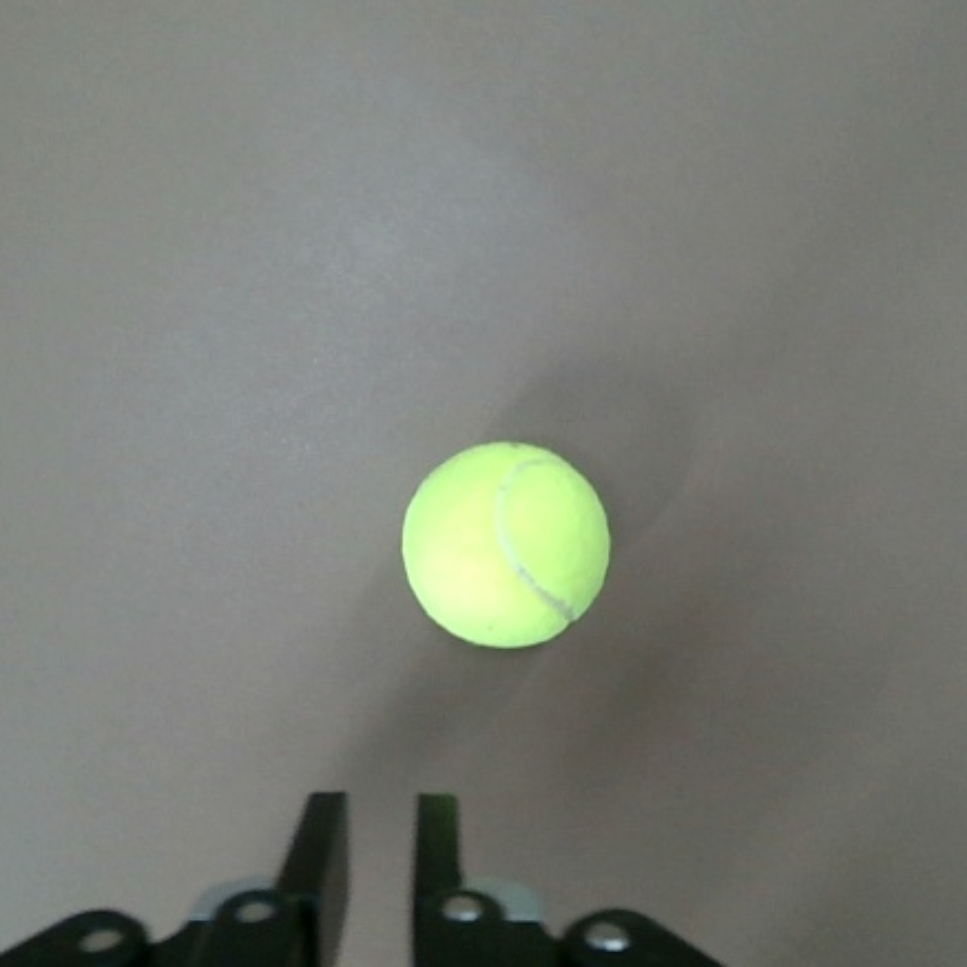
Operator: How much distance separates the camera from the tennis ball? Reply in plain English.
Robot: The estimated depth of the tennis ball from the camera is 0.25 meters.
Operator: For a 0.03 meters opening, is the tennis ball narrow enough? (yes/no)
Robot: No
